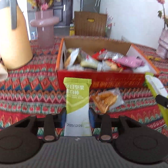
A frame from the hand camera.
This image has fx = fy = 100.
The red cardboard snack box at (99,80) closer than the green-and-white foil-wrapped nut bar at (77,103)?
no
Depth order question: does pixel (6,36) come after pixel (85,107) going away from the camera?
yes
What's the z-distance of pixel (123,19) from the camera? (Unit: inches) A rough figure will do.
approximately 49 inches
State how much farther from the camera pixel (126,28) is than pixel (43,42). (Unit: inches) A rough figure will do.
approximately 32 inches
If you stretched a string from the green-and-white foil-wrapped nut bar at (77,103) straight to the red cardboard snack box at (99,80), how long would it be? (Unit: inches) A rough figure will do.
approximately 5 inches
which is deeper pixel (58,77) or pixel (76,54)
pixel (76,54)
